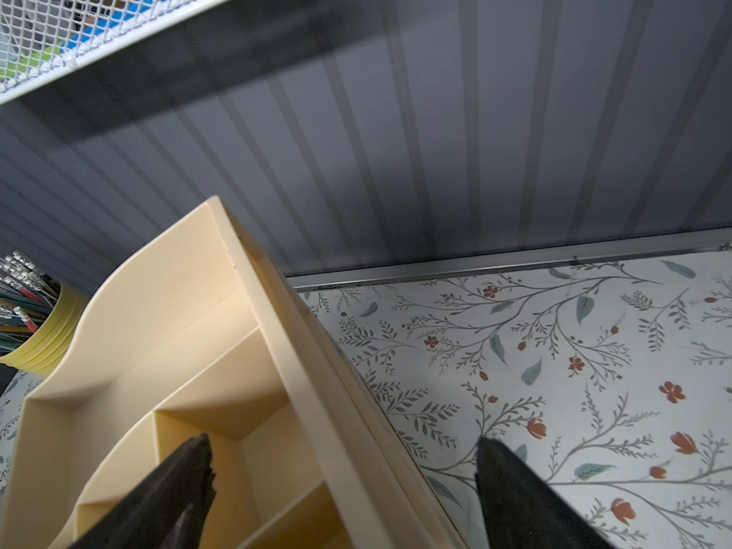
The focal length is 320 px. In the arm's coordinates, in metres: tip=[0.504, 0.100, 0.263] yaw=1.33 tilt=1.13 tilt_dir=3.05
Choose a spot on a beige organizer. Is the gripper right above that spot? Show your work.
Beige organizer: at (145, 380)
Spot straight below the gripper: (349, 458)
Offset right in the picture: about -0.149 m
Offset up in the picture: about 0.054 m
Picture right, in the arm's axes = (cos(yaw), sin(yaw)) = (cos(1.33), sin(1.33)) = (0.238, 0.971)
Picture up, in the arm's axes = (-sin(yaw), cos(yaw)) = (-0.971, 0.238)
Move = offset right * picture right + offset up * picture up = -0.149 * (0.238, 0.971) + 0.054 * (-0.971, 0.238) = (-0.088, -0.132) m
New position = tip + move = (0.504, 0.100) + (-0.088, -0.132) = (0.416, -0.032) m
Distance to move = sqrt((-0.088)^2 + (-0.132)^2) = 0.159 m
Lined up (within 0.02 m)? 0.159 >= 0.02, so no
